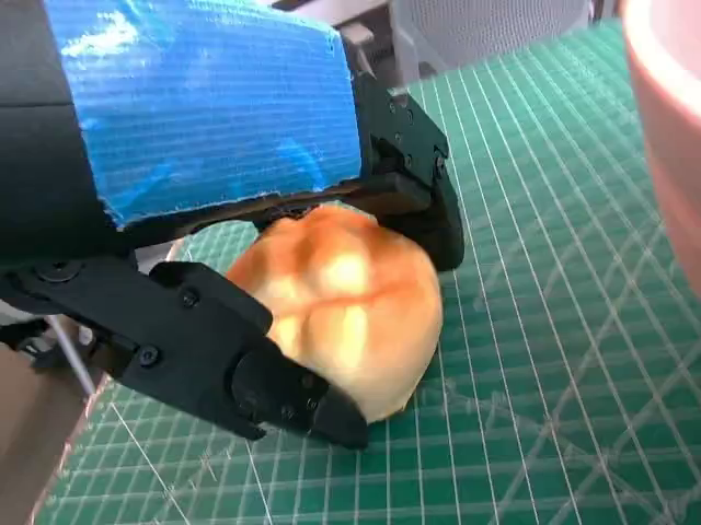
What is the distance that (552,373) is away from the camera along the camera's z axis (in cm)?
13.5

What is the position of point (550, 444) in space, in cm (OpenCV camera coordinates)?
(5.7, 5.1, 12.1)

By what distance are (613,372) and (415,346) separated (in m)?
0.063

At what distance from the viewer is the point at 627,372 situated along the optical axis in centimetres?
12.8

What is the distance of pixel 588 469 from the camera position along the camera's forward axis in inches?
4.45

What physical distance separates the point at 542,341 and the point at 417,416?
49 mm

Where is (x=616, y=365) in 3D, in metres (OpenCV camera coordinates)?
(0.082, 0.031, 0.131)

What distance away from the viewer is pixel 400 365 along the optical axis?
0.118 meters

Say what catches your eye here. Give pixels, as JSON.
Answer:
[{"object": "bread roll", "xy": [345, 307]}]

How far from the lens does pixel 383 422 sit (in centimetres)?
14.2

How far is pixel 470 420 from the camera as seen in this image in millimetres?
133

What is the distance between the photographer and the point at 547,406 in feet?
0.422

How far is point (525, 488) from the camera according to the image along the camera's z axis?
0.115 m
